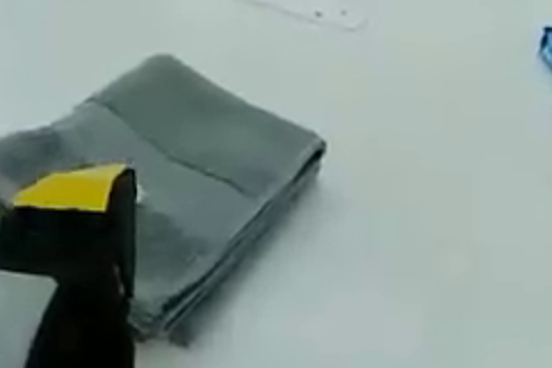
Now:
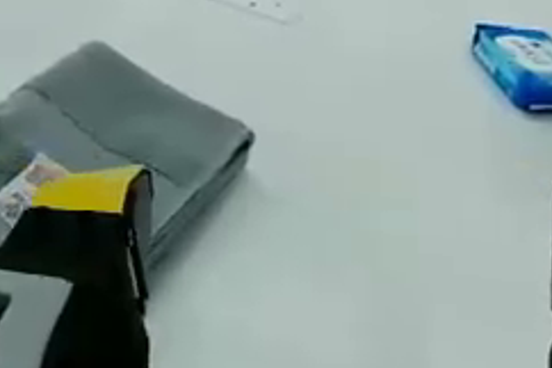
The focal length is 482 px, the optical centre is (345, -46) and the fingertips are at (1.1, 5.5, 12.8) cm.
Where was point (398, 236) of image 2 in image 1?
[470, 242]
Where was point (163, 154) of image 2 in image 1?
[230, 164]
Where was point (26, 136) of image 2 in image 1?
[89, 148]
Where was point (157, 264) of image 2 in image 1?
[226, 273]
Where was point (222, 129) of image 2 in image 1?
[292, 138]
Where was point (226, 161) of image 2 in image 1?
[298, 170]
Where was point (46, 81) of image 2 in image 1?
[112, 94]
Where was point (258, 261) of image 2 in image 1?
[330, 269]
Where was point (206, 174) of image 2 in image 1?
[278, 184]
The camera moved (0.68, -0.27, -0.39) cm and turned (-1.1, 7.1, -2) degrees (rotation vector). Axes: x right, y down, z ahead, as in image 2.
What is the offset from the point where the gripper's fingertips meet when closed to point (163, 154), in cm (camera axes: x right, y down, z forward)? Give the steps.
Same point in image 1: (230, 164)
Lens distortion: too large to triangulate
Depth by eye ≈ 25.2 cm
Right of the camera ≈ -10.8 cm
Down from the camera ≈ 11.8 cm
From the fingertips = (right, down, depth) − fingertips = (-10.8, 11.8, 25.2) − (1.1, 5.5, 12.8) = (-11.9, 6.3, 12.4) cm
Between the fingers? no
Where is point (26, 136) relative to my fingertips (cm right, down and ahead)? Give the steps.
Same point in image 1: (89, 148)
Lens distortion: too large to triangulate
Depth by eye ≈ 21.9 cm
Right of the camera ≈ -18.4 cm
Down from the camera ≈ 10.5 cm
From the fingertips = (right, down, depth) − fingertips = (-18.4, 10.5, 21.9) − (1.1, 5.5, 12.8) = (-19.5, 5.0, 9.1) cm
Between the fingers? no
